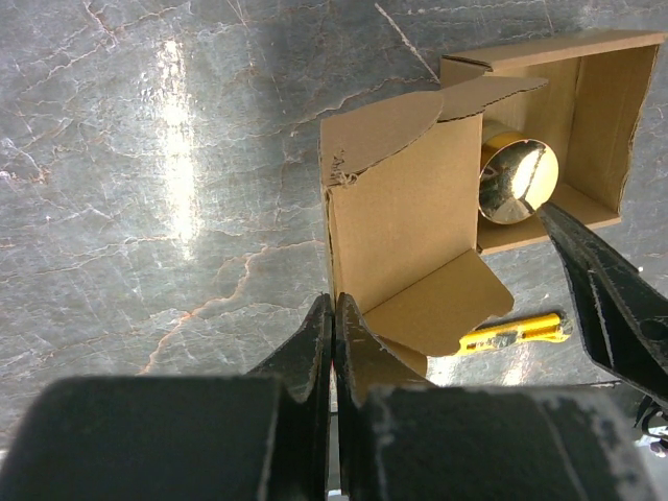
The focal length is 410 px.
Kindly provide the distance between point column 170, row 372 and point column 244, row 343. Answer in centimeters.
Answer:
6.3 centimeters
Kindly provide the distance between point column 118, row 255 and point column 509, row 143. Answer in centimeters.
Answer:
25.5 centimeters
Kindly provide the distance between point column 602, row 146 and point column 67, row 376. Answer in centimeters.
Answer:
41.1 centimeters
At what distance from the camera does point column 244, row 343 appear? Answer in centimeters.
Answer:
32.5 centimeters
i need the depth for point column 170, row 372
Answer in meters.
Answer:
0.322 meters
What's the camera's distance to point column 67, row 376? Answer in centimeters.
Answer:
30.4 centimeters
